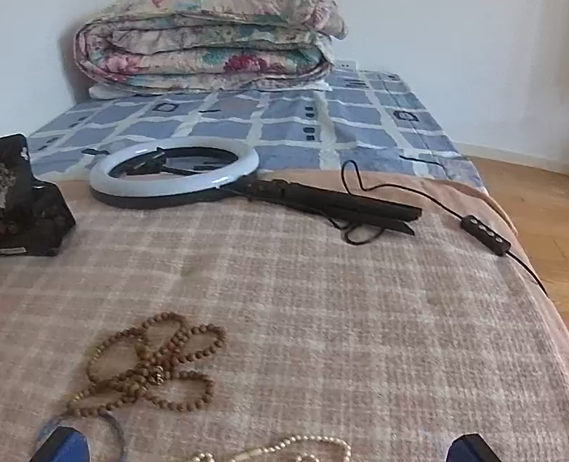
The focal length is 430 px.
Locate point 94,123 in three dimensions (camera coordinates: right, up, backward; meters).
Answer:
(-0.452, 0.274, -0.960)

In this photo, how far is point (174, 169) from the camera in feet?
2.105

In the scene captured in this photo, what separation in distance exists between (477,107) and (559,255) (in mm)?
766

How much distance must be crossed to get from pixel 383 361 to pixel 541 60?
5.635 ft

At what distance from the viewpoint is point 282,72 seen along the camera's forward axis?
3.750 feet

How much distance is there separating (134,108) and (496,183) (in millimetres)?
1257

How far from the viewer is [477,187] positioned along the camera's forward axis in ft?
2.178

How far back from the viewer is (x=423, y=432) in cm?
26.5

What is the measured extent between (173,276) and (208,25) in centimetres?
90.7

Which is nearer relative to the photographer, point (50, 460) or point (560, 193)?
point (50, 460)

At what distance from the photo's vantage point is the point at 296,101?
1058mm

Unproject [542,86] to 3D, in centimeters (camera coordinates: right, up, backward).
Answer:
(107.2, 64.7, -151.6)

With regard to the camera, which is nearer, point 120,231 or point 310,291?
point 310,291

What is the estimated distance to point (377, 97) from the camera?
1.173 metres

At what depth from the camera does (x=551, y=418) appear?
0.264 meters

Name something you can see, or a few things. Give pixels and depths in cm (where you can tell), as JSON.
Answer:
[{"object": "brown wooden bead necklace", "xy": [152, 369]}, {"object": "dark thin bangle", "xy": [113, 453]}, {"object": "folded floral quilt", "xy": [211, 36], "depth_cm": 109.4}, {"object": "folded stand", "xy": [330, 201], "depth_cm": 51.2}]

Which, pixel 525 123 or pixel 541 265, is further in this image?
pixel 525 123

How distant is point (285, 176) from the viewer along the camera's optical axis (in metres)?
0.610
